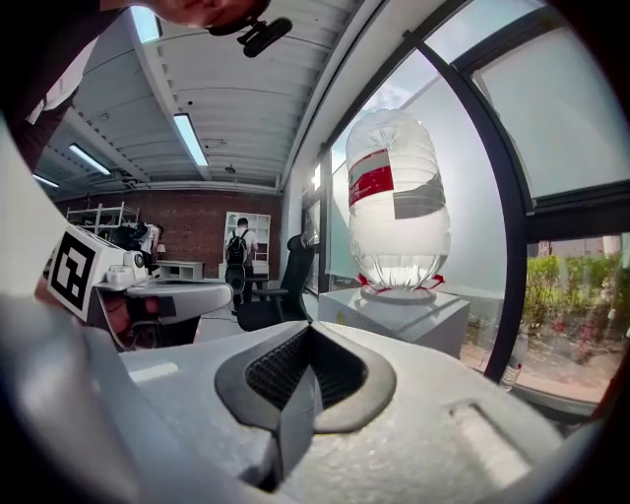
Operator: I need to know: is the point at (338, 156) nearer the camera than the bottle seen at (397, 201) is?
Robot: no
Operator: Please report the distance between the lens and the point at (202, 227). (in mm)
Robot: 3052 mm
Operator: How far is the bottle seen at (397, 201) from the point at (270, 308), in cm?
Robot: 125.0 cm
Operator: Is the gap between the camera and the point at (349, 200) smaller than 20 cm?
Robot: no
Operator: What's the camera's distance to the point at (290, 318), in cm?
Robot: 107.1 cm
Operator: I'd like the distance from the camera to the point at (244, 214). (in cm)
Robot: 322.3 cm
